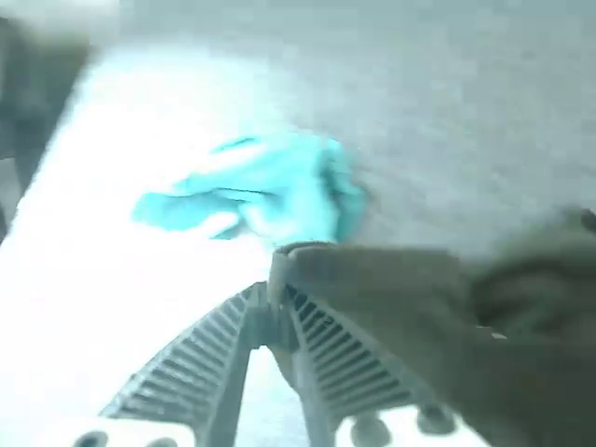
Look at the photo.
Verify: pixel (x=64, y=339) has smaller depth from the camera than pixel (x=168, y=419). nope
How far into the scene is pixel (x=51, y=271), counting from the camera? 16.8 inches
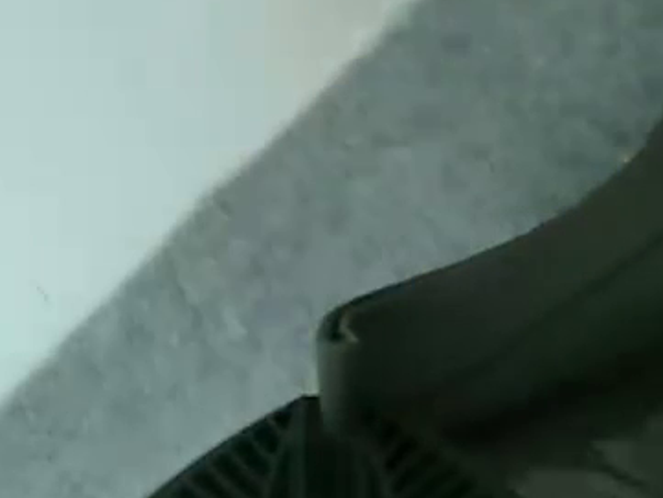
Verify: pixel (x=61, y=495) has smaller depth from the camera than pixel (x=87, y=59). nope
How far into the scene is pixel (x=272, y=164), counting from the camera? 13.2 inches
